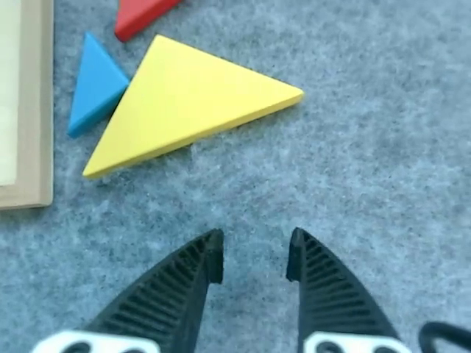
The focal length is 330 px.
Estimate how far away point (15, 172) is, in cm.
14.2
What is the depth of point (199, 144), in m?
0.14
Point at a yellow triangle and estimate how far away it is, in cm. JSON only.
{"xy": [185, 96], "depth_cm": 13.3}
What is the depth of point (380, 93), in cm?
13.7
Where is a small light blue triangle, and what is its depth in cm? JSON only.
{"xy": [96, 81], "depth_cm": 13.8}
